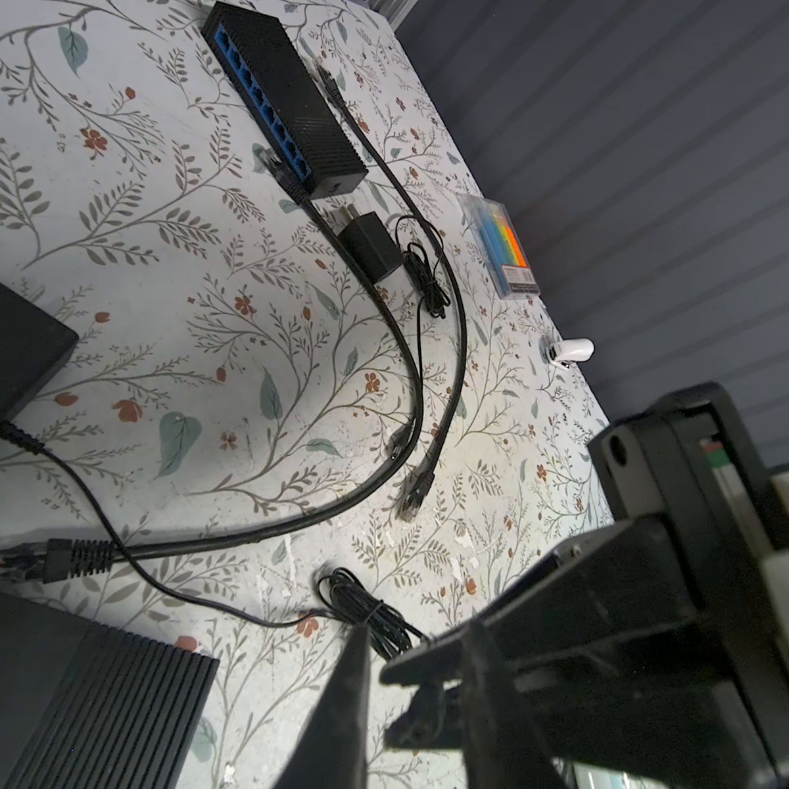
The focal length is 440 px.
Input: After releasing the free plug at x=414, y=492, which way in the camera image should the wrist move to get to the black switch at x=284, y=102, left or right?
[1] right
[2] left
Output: 2
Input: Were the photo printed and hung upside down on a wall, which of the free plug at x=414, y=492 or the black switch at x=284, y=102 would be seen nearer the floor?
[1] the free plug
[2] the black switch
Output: 2
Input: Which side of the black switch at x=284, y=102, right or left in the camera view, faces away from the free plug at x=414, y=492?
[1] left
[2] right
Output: 1
